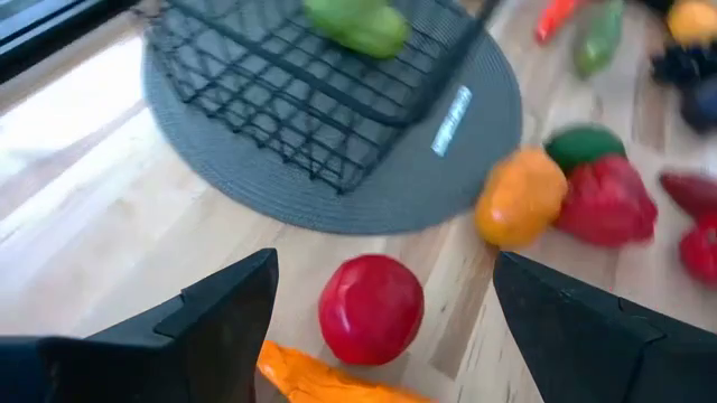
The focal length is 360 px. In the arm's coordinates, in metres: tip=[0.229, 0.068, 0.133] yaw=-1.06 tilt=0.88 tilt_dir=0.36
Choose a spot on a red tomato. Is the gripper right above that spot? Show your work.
Red tomato: pixel (372, 308)
Going straight down, the gripper lands at: (348, 331)
Error right in the image ≈ 0.013 m
Error up in the image ≈ 0.011 m
Image right, in the arm's axes = (cos(yaw), sin(yaw)) = (cos(-1.06), sin(-1.06)) = (0.489, -0.872)
Image up, in the arm's axes = (-sin(yaw), cos(yaw)) = (0.872, 0.489)
Move = error right · image right + error up · image up = 0.013 · (0.489, -0.872) + 0.011 · (0.872, 0.489) = (0.016, -0.006) m
Goal = tip + move = (0.229, 0.068) + (0.016, -0.006) = (0.245, 0.062) m
Distance to move = √(0.016² + (-0.006)²) = 0.017 m
Lined up (within 0.02 m)? 0.017 < 0.02, so yes
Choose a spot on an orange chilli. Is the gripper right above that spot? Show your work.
Orange chilli: pixel (325, 380)
Going straight down, the gripper lands at: (348, 331)
Error right in the image ≈ -0.008 m
Error up in the image ≈ -0.023 m
Image right, in the arm's axes = (cos(yaw), sin(yaw)) = (cos(-1.06), sin(-1.06)) = (0.489, -0.872)
Image up, in the arm's axes = (-sin(yaw), cos(yaw)) = (0.872, 0.489)
Move = error right · image right + error up · image up = -0.008 · (0.489, -0.872) + (-0.023) · (0.872, 0.489) = (-0.024, -0.004) m
Goal = tip + move = (0.229, 0.068) + (-0.024, -0.004) = (0.205, 0.064) m
Distance to move = √((-0.024)² + (-0.004)²) = 0.024 m
Lined up (within 0.02 m)? 0.024 ≥ 0.02, so no
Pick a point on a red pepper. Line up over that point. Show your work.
Red pepper: pixel (606, 202)
Going straight down, the gripper lands at: (348, 331)
Error right in the image ≈ 0.198 m
Error up in the image ≈ 0.100 m
Image right, in the arm's axes = (cos(yaw), sin(yaw)) = (cos(-1.06), sin(-1.06)) = (0.489, -0.872)
Image up, in the arm's axes = (-sin(yaw), cos(yaw)) = (0.872, 0.489)
Move = error right · image right + error up · image up = 0.198 · (0.489, -0.872) + 0.100 · (0.872, 0.489) = (0.184, -0.124) m
Goal = tip + move = (0.229, 0.068) + (0.184, -0.124) = (0.413, -0.056) m
Distance to move = √(0.184² + (-0.124)²) = 0.222 m
Lined up already (within 0.02 m)? 0.222 ≥ 0.02, so no
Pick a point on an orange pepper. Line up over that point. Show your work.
Orange pepper: pixel (521, 200)
Going straight down, the gripper lands at: (348, 331)
Error right in the image ≈ 0.124 m
Error up in the image ≈ 0.093 m
Image right, in the arm's axes = (cos(yaw), sin(yaw)) = (cos(-1.06), sin(-1.06)) = (0.489, -0.872)
Image up, in the arm's axes = (-sin(yaw), cos(yaw)) = (0.872, 0.489)
Move = error right · image right + error up · image up = 0.124 · (0.489, -0.872) + 0.093 · (0.872, 0.489) = (0.142, -0.063) m
Goal = tip + move = (0.229, 0.068) + (0.142, -0.063) = (0.371, 0.005) m
Distance to move = √(0.142² + (-0.063)²) = 0.155 m
Lined up already (within 0.02 m)? 0.155 ≥ 0.02, so no
